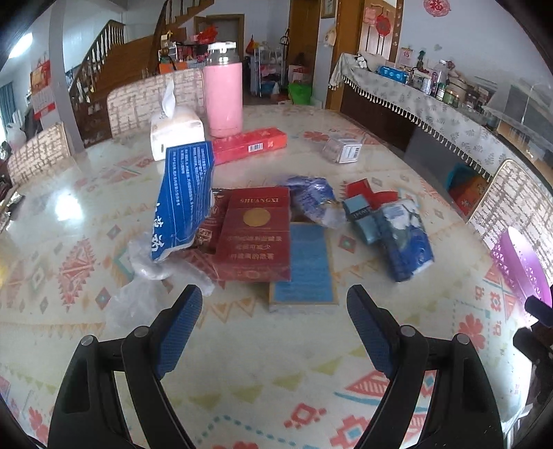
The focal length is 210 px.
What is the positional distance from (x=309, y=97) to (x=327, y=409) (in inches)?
127.52

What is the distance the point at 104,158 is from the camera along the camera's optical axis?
342 millimetres

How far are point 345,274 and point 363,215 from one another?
7.0 centimetres

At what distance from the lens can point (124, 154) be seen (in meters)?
0.344

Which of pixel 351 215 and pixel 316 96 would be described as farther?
pixel 316 96

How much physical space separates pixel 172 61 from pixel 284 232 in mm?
2800

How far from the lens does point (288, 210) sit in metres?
0.181

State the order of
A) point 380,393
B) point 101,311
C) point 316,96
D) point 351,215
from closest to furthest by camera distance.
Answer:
point 380,393, point 101,311, point 351,215, point 316,96

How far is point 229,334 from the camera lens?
14.8cm

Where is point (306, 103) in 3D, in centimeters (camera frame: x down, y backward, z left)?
(-180.9, -262.6, -44.4)

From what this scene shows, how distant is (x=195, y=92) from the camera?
0.651 meters

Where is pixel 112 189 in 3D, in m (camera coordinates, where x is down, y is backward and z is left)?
(-0.065, -0.264, 0.262)

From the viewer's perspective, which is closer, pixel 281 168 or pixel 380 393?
pixel 380 393

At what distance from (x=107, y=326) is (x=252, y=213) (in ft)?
0.577

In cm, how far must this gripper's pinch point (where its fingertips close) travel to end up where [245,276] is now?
3.3

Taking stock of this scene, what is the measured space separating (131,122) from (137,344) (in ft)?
2.943

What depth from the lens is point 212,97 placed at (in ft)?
1.001

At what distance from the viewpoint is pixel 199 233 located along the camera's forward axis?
178mm

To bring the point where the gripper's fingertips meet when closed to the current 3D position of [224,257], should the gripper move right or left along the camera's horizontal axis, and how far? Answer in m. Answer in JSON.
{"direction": "left", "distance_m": 0.037}

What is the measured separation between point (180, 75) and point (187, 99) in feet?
0.367

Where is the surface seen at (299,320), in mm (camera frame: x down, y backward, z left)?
(73, -159, -20)

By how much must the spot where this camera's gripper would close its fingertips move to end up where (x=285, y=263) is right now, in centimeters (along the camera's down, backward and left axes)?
(-1.1, -1.6, -0.7)

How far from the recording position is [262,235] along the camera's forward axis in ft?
0.538

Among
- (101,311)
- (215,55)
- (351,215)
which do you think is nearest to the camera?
(101,311)

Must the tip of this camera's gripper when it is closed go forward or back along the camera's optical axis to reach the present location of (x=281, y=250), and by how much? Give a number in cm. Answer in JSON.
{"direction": "forward", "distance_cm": 2.4}

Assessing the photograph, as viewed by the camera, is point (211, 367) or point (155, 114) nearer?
point (211, 367)

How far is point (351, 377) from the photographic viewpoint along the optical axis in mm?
125
